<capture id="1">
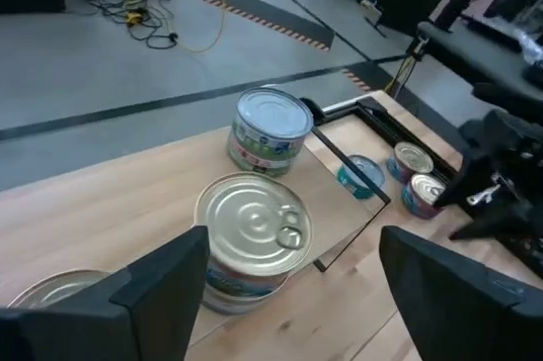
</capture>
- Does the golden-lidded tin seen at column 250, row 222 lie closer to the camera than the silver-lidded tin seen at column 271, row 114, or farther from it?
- closer
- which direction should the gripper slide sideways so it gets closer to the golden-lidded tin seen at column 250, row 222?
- left
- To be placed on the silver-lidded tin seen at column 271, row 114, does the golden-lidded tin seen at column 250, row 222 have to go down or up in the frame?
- up
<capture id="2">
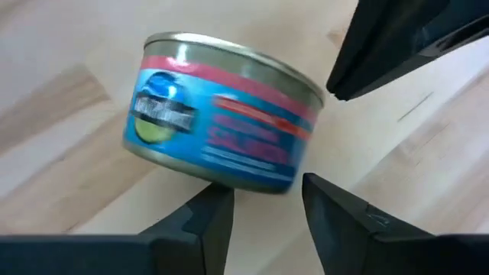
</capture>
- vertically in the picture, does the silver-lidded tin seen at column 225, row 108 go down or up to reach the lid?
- up
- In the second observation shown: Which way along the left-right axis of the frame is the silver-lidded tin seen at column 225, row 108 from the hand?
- left
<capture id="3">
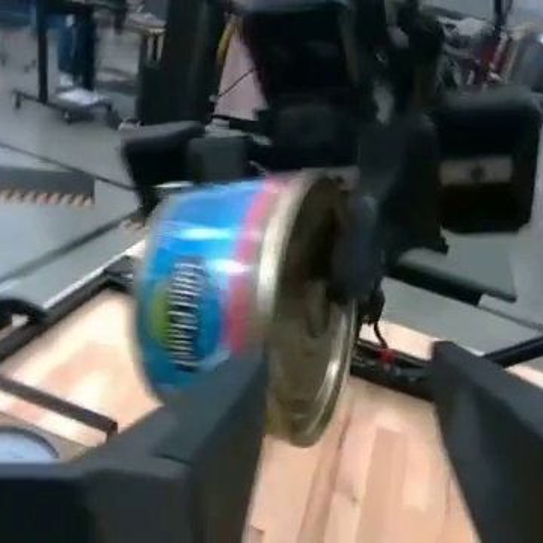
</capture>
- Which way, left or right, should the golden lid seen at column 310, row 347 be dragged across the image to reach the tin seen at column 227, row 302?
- left
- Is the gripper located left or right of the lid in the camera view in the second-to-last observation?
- right
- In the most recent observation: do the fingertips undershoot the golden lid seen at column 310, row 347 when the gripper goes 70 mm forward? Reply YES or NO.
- NO
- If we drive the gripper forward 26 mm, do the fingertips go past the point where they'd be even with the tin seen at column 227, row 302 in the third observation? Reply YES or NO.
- YES
